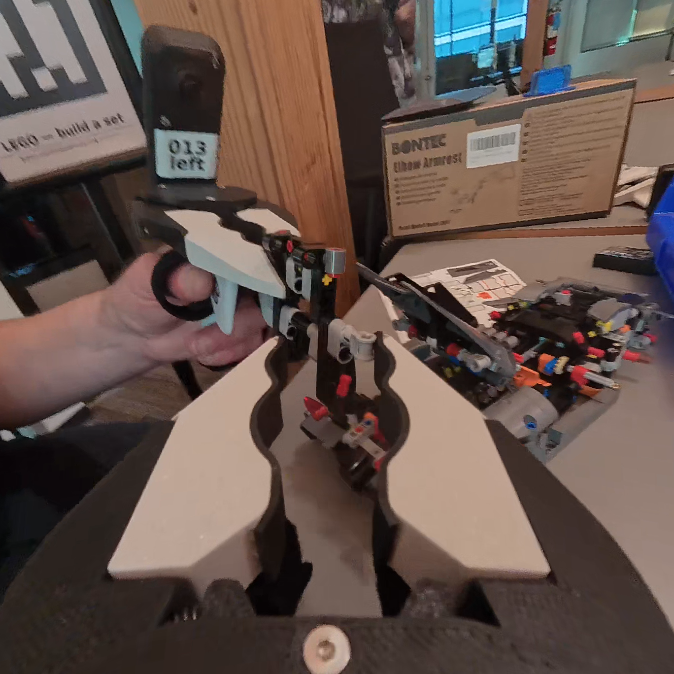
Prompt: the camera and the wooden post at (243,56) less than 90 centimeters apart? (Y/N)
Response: Y

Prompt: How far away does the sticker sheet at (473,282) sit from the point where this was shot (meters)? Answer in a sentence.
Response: The z-distance from the camera to the sticker sheet at (473,282) is 0.459 meters.

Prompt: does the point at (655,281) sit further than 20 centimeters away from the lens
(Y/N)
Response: Y

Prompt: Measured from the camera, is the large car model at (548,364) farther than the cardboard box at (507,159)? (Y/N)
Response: N

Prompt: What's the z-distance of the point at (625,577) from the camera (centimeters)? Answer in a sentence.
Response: Relative to the camera, the point at (625,577) sits at a depth of 5.9 centimeters.

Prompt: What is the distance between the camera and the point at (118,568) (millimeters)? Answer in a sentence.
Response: The depth of the point at (118,568) is 58 millimeters.

